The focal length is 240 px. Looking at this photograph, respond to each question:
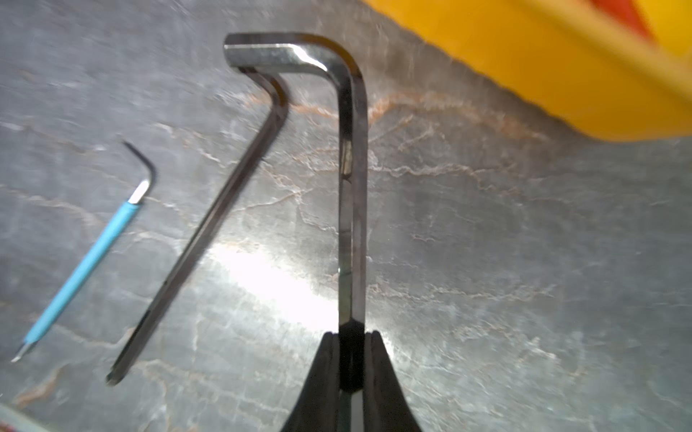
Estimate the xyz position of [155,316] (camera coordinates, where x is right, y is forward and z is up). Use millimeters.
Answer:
(-116, 147, -59)

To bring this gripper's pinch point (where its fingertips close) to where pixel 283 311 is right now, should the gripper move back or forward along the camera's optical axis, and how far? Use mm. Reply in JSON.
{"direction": "forward", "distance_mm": 50}

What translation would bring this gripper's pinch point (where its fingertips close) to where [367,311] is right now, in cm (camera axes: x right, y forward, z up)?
(1.2, 4.9, -0.5)

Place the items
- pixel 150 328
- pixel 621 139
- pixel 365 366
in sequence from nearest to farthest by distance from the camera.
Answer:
pixel 365 366 → pixel 621 139 → pixel 150 328

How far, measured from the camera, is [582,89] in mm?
102

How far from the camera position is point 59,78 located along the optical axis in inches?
5.47

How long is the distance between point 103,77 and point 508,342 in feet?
0.91

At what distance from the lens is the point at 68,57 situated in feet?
0.45

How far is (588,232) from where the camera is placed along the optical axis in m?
0.14

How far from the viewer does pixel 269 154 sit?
13.9 centimetres

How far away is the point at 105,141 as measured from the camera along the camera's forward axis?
14.1 centimetres

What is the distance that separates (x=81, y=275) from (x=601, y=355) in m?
0.32

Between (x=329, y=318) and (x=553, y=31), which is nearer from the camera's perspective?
(x=553, y=31)

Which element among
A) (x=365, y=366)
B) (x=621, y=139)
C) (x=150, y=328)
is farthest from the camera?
(x=150, y=328)

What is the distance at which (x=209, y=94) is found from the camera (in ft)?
0.45

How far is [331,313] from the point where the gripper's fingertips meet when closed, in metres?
0.05

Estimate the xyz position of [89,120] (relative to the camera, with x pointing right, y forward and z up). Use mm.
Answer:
(-149, 140, 49)

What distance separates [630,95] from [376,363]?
0.13m

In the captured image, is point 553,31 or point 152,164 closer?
point 553,31

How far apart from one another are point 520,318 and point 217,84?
0.22 metres

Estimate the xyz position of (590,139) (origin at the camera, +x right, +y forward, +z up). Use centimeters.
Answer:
(13.7, 13.6, 3.8)

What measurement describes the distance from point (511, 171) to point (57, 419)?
31.3 centimetres

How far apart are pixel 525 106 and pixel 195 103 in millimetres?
186

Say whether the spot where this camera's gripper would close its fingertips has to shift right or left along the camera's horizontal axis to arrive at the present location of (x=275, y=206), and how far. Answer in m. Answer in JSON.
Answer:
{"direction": "left", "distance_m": 0.041}

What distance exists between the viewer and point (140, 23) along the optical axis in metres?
0.14

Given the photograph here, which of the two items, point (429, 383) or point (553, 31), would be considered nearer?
point (553, 31)

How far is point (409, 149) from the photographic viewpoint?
0.452 ft
